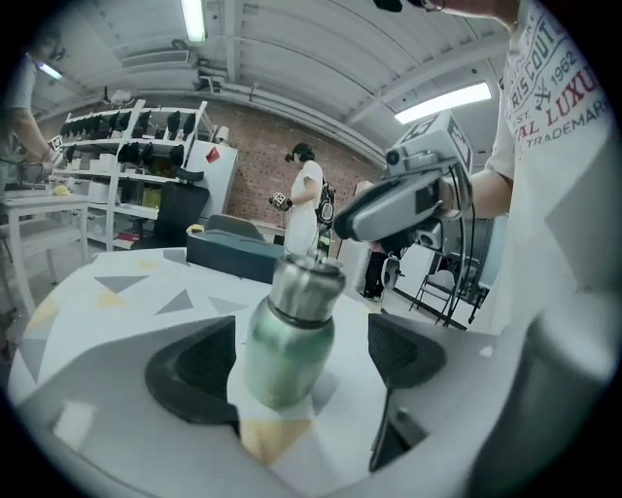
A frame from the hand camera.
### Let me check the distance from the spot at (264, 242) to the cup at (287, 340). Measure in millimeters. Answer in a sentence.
The 3D distance between the spot at (264, 242) and the cup at (287, 340) comes to 387 millimeters.

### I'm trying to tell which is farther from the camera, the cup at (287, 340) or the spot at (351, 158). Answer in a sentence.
Of the cup at (287, 340) and the spot at (351, 158), the more remote from the camera is the spot at (351, 158).

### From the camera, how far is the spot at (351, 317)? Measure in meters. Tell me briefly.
The spot at (351, 317) is at a depth of 0.282 meters.

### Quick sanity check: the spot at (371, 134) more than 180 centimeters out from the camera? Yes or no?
Yes.

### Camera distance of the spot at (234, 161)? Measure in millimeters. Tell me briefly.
The spot at (234, 161) is at a depth of 1472 millimeters.

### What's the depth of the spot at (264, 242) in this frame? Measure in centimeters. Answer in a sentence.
The camera sees the spot at (264, 242) at a depth of 44.3 centimeters.

